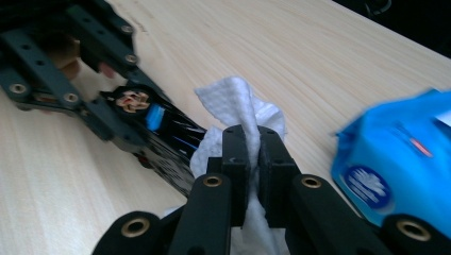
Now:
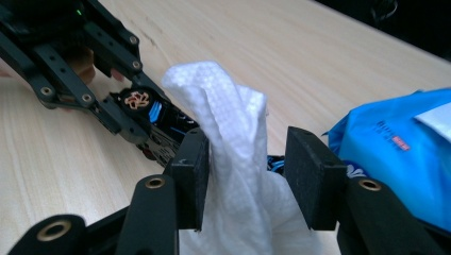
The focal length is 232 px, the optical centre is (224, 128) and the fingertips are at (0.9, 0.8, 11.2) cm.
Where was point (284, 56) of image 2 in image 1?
[285, 48]
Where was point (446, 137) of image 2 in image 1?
out of view
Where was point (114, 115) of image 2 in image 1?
[105, 119]
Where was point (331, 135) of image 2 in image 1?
[342, 137]
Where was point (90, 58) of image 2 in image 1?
[75, 50]
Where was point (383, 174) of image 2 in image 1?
[401, 181]
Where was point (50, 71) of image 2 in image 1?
[23, 64]
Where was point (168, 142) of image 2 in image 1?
[170, 154]
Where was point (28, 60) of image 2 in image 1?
out of view
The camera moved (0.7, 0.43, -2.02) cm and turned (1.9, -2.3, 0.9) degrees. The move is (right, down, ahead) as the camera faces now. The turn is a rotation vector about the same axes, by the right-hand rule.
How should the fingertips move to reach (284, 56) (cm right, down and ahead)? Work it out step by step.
In image 1: (285, 48)
Lens distortion: small
Corrected for the turn = (285, 48) rotated by (-1.9, 2.3, -0.9) degrees = (293, 55)
Disparity in x = 293 − 284 = 9 px, too small to triangulate
Depth by eye ≈ 32.5 cm
Right of the camera = (x − centre x) × depth / focal length = (284 − 224) × 32.5 / 232 = 8.4 cm
Down from the camera = (y − centre y) × depth / focal length = (56 − 128) × 32.5 / 232 = -10.1 cm
From the fingertips = (right, down, depth) − fingertips = (8.4, -10.1, 32.5) − (0.9, 0.8, 11.2) = (7.5, -10.9, 21.3) cm
Would the fingertips close on that exact spot? no
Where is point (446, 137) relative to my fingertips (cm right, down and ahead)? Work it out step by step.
In image 1: out of view, so can't triangulate
Depth by eye ≈ 15.1 cm
Right of the camera ≈ 14.6 cm
Down from the camera ≈ 0.6 cm
From the fingertips = (right, down, depth) − fingertips = (14.6, 0.6, 15.1) − (0.9, 0.8, 11.2) = (13.7, -0.2, 3.9) cm
Would the fingertips close on that exact spot? no
